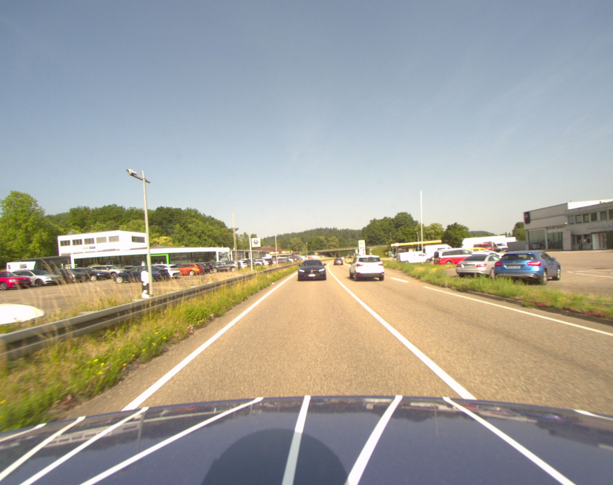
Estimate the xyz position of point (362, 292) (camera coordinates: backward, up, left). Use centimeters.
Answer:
(-1253, -234, -264)

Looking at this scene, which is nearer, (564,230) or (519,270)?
(519,270)

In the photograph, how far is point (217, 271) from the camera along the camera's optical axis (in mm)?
38431

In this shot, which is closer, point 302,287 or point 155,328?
point 155,328

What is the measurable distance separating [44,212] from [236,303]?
8640cm

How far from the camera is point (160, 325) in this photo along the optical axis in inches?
202

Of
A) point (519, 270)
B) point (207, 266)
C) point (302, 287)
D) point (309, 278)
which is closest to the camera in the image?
point (519, 270)

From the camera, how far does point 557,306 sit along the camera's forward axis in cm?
676

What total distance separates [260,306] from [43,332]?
20.6 feet

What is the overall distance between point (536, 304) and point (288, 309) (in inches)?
280

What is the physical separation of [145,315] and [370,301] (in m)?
7.41

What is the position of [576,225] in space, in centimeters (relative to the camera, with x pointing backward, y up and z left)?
(-4226, 249, -4218)

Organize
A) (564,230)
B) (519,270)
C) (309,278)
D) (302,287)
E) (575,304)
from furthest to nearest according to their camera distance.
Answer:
(564,230), (309,278), (302,287), (519,270), (575,304)

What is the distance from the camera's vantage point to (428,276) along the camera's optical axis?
56.4 ft

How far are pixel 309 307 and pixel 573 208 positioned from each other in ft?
178

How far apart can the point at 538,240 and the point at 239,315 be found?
73.3m

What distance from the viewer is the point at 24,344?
121 inches

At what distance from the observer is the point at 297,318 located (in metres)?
7.50

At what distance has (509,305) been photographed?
8.02 metres

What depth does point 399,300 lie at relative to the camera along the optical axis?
32.7 ft

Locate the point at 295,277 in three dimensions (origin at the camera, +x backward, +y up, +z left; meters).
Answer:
(-22.75, -3.01, 0.95)

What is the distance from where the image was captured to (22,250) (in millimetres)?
65563

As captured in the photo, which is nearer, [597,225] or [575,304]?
[575,304]
